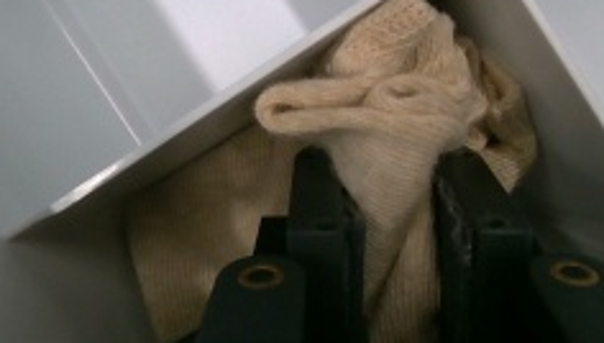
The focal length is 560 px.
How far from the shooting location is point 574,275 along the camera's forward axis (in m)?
0.064

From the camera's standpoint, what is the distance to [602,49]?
125mm

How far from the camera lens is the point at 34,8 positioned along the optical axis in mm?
126

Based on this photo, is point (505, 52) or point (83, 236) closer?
point (505, 52)

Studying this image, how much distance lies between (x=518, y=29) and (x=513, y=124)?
0.046 ft

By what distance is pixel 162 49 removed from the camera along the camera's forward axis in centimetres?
12.9

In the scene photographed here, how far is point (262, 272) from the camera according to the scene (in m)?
0.067

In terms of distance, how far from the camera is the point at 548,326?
5.8 centimetres

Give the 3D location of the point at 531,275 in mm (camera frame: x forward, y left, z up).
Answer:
(64, -27, -12)

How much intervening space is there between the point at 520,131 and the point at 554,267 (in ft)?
0.084

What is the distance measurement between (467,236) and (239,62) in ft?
0.253

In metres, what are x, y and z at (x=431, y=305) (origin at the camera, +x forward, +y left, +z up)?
(0.082, -0.019, -0.020)

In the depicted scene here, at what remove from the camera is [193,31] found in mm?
129

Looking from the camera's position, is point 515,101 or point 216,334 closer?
point 216,334

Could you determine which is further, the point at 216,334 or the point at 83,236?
the point at 83,236

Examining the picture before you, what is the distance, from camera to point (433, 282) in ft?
0.269

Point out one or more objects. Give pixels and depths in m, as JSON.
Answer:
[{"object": "beige cloth", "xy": [395, 113], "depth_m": 0.075}]
